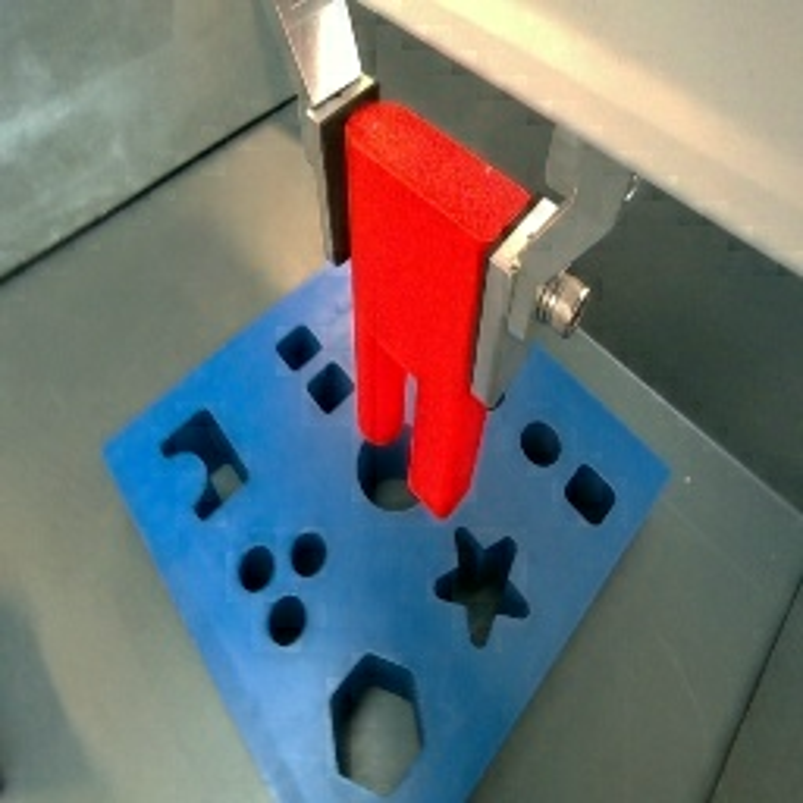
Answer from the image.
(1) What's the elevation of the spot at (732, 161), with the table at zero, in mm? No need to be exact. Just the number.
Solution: 245
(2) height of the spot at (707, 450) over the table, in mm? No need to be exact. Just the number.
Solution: 0
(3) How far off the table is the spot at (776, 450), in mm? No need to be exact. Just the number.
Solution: 19
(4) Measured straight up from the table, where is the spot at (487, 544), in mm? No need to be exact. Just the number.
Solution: 49
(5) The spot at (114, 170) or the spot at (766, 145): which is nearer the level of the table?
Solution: spot at (114, 170)
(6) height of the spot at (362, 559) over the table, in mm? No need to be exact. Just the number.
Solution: 49
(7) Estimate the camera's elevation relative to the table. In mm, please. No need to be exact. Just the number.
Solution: 283
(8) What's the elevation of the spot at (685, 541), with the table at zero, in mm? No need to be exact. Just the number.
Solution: 0
